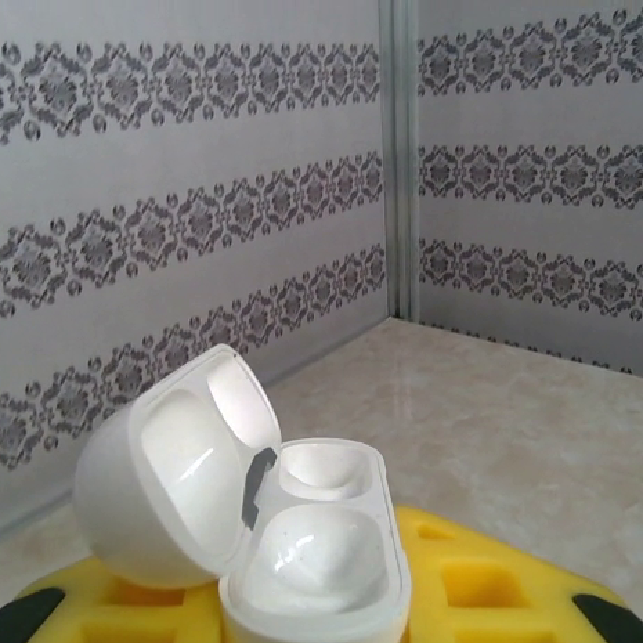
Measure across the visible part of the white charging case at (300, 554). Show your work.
Actual size: about 3.8 cm
Edge pixels: (117, 413), (402, 632)
Size in the image = sqrt((402 - 117)^2 + (632 - 413)^2) = 359 px
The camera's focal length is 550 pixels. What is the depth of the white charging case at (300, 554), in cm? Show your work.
Depth = focal length * actual size / size in the image = 550 * 3.8 / 359 = 5.8 cm
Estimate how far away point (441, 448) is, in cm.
51.5
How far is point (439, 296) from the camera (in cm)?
82.9
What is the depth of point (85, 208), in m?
0.480
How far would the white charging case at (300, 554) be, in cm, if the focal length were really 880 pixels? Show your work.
Depth = focal length * actual size / size in the image = 880 * 3.8 / 359 = 9.3 cm
